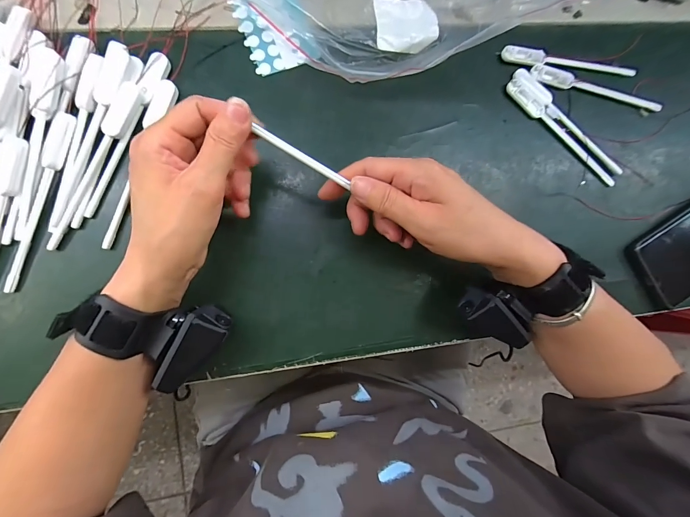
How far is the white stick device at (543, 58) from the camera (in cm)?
32.7
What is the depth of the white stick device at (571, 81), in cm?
32.8
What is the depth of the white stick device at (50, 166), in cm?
25.4
